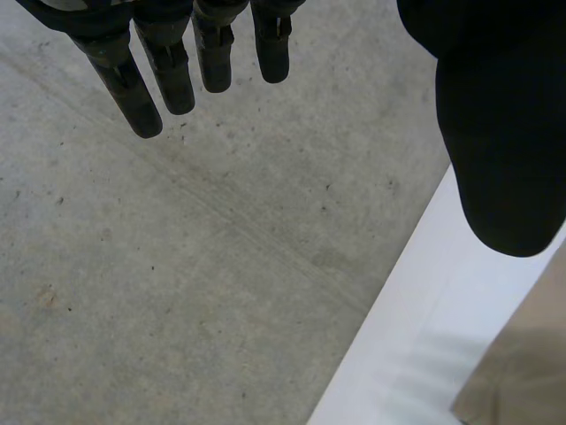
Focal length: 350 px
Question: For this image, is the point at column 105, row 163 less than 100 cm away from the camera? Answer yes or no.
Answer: Yes.

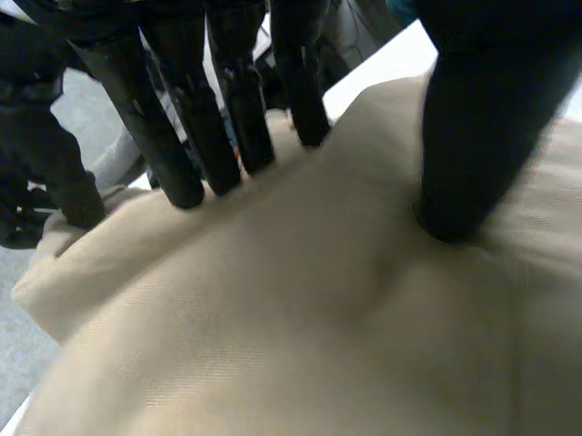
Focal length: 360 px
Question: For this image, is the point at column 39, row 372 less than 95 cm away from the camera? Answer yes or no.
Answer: Yes.

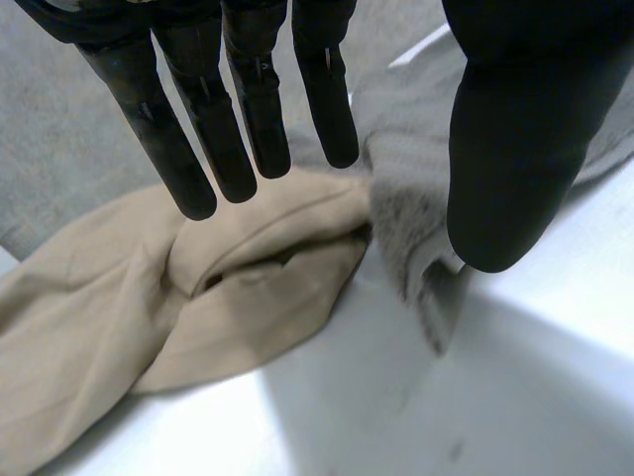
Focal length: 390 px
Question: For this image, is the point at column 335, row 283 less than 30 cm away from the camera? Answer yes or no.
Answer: Yes.

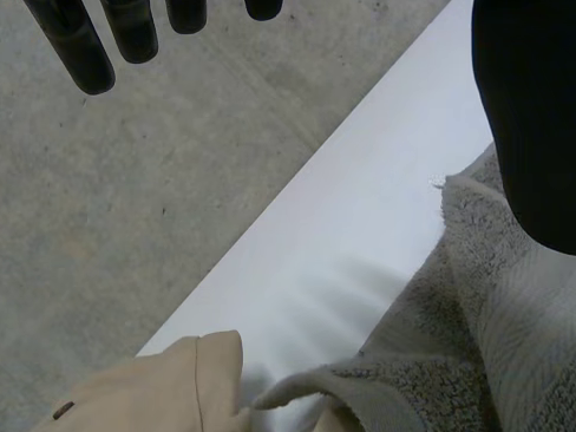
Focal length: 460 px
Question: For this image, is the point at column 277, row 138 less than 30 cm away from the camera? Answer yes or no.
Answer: No.

